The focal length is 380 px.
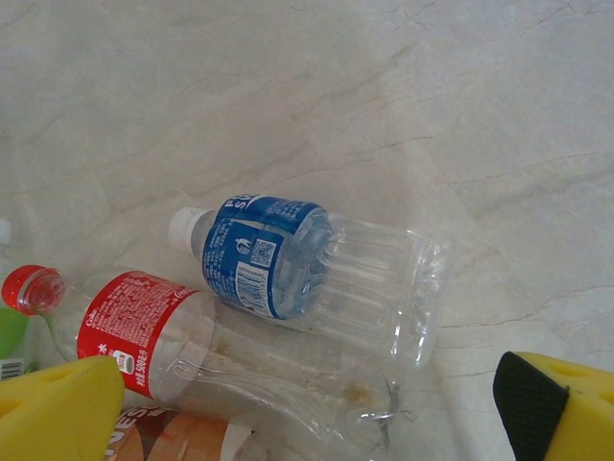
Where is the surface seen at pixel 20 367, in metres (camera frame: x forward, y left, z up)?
(0.245, 0.185, -0.089)

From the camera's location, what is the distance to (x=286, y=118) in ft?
0.876

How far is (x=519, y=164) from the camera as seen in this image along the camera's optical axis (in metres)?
0.225

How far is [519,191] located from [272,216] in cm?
14.8

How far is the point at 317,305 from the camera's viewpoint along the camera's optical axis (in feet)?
0.565

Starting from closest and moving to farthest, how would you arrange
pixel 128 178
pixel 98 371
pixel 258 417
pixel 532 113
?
pixel 98 371 → pixel 258 417 → pixel 532 113 → pixel 128 178

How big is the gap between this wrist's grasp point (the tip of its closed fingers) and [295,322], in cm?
9.4

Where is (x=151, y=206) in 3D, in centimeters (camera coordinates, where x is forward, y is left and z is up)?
(27.4, 11.0, 1.9)

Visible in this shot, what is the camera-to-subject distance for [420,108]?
24.7cm

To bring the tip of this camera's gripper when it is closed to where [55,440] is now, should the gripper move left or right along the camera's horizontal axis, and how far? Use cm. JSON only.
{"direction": "left", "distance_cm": 4.8}

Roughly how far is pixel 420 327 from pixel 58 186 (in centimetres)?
29.2

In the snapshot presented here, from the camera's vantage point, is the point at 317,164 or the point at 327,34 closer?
the point at 317,164

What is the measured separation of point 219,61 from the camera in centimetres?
29.2

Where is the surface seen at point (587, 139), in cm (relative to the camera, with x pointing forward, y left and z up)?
(22.0, -16.8, 5.4)

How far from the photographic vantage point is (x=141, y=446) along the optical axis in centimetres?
18.2

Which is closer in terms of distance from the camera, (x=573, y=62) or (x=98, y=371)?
(x=98, y=371)

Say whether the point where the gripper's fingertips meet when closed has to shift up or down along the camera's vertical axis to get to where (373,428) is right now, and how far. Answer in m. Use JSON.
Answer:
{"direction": "down", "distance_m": 0.053}

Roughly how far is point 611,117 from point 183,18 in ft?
1.032

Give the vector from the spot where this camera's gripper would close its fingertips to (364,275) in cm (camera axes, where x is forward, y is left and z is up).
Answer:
(7.1, -2.5, 1.6)

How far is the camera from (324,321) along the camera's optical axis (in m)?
0.173

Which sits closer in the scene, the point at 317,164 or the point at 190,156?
the point at 317,164

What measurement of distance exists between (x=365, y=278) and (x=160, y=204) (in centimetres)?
17.5

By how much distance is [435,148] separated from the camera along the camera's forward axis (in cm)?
23.9

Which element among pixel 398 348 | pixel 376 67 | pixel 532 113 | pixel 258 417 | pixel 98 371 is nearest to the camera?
pixel 98 371

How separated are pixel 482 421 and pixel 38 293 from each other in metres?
0.269

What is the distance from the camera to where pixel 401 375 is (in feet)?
0.608

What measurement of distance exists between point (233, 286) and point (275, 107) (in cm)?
14.4
